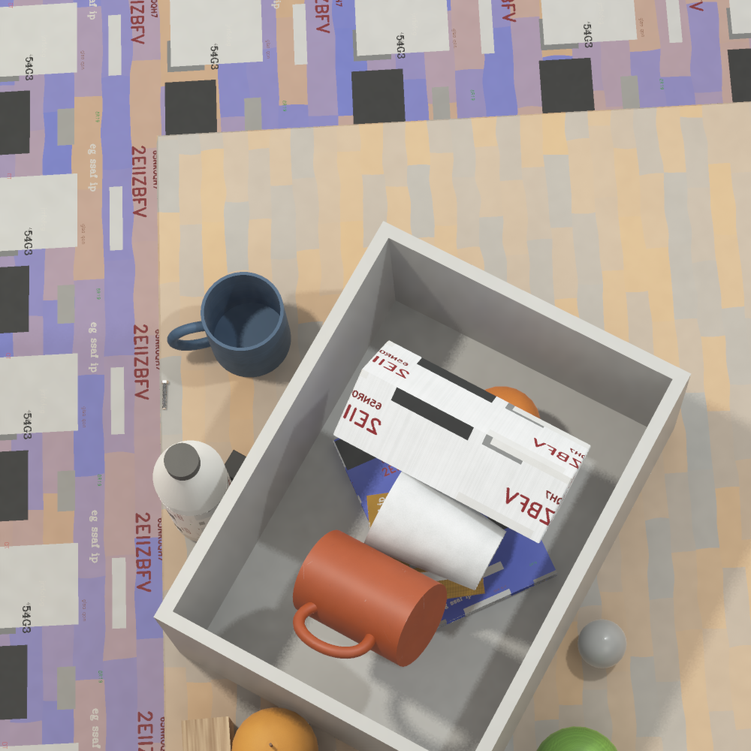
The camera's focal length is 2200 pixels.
Q1. i need the depth for the ball at (x=601, y=643)
Use cm. Format: JSON
A1. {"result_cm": 194}

Q2. Find the depth of the bottle at (x=191, y=484). Use cm. Format: JSON
A2. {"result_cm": 189}

Q3. Okay, how far behind the box at (x=461, y=440) does the spot at (x=155, y=531) sit in cm? Format: JSON
A3. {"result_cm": 115}

Q4. Quick one: depth of the mug at (x=366, y=601) in cm? Format: JSON
A4. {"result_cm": 181}

Q5. Camera-to-spot at (x=337, y=612) range in cm? Format: JSON
A5. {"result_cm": 183}

Q6. From where this photo was taken, how far away is the spot at (x=278, y=621) in cm? Format: JSON
A6. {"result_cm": 200}

Q7. Can you tell how far the spot at (x=316, y=523) is from the camera in cm? Format: JSON
A7. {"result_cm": 203}

